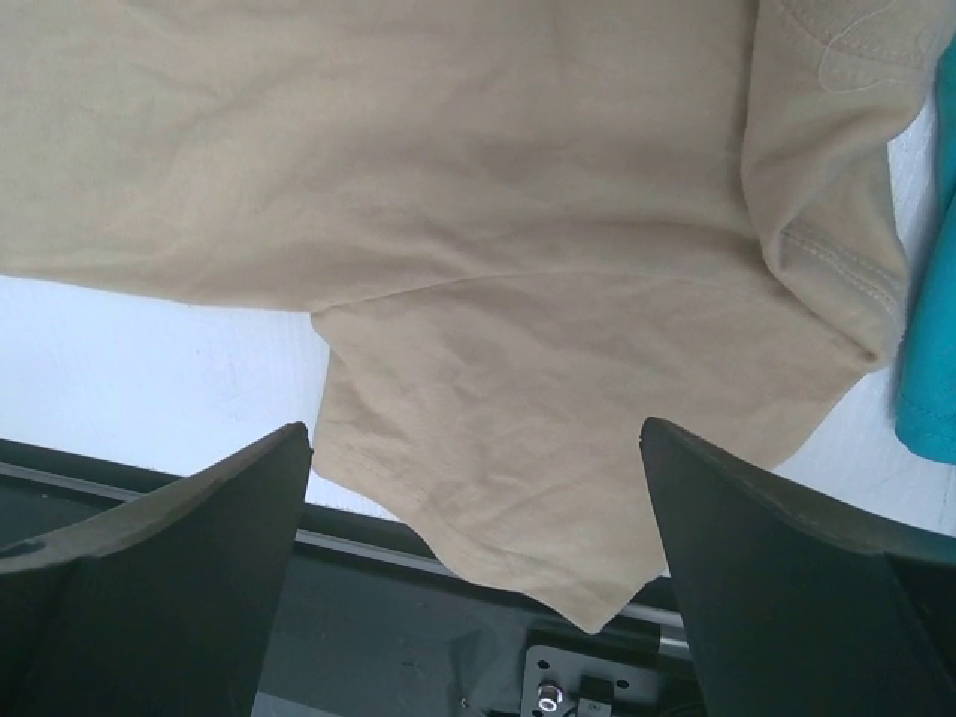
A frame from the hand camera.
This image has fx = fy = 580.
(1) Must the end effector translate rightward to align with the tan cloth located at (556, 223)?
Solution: yes
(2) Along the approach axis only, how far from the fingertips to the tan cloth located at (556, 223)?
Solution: 9.2 cm forward.
